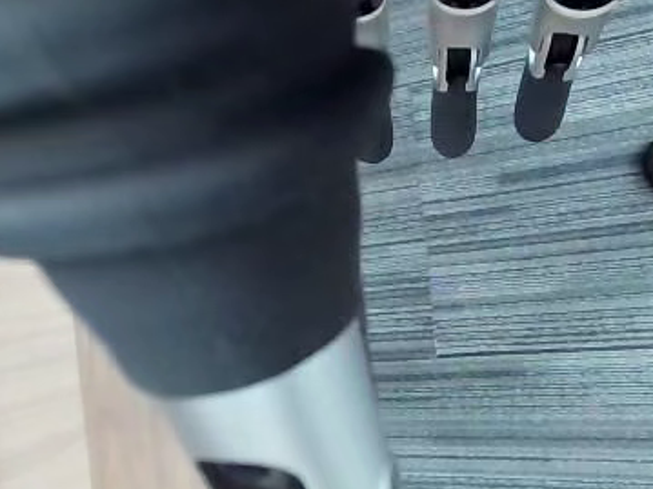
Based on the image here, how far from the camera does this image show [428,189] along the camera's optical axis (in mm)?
619

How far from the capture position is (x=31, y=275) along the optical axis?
0.705 meters

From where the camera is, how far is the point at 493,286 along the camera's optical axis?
1.915 ft

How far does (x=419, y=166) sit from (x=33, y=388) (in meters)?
0.522

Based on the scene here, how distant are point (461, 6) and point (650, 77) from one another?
0.480 m

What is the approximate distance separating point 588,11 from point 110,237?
0.124 metres

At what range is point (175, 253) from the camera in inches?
1.96

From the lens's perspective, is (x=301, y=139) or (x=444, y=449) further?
(x=444, y=449)

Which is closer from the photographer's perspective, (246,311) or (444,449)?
(246,311)

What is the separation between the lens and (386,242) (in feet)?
2.109

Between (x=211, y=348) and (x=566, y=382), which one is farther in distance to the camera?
(x=566, y=382)

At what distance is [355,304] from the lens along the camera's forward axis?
6.3cm

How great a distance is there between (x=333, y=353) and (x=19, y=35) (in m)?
0.039

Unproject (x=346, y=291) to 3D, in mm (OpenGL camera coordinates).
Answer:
(2, -5, -61)

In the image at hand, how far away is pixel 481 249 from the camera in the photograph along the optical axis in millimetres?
590

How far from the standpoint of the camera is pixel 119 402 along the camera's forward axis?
2.334 feet

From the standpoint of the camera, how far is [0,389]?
2.142 feet

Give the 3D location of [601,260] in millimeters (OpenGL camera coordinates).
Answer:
(279, -16, -533)

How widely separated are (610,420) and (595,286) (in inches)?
5.51

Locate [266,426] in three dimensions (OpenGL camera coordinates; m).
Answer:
(-0.006, -0.019, -0.059)

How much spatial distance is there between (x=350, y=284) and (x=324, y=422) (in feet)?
0.052
